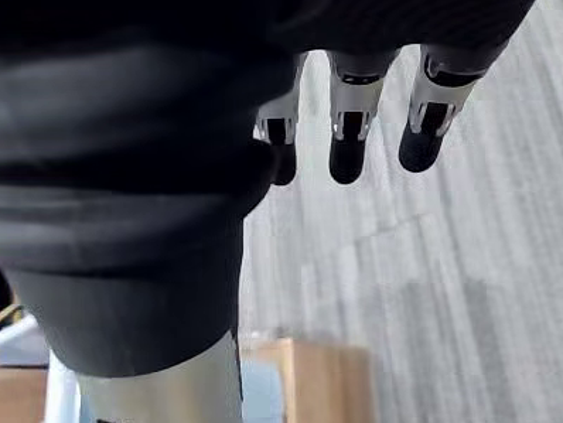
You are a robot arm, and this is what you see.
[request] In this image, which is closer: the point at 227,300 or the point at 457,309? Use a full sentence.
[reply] Of the point at 457,309 and the point at 227,300, the one nearer the lens is the point at 227,300.
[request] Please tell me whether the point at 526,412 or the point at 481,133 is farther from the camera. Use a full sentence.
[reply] For the point at 526,412 versus the point at 481,133, the deeper object is the point at 481,133.
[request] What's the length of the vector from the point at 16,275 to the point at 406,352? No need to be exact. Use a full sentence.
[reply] The 3D distance between the point at 16,275 and the point at 406,352 comes to 27 in.
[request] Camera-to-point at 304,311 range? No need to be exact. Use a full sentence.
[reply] The camera sees the point at 304,311 at a depth of 34 in.
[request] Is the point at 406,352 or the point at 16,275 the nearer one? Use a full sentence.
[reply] Of the point at 16,275 and the point at 406,352, the one nearer the lens is the point at 16,275.
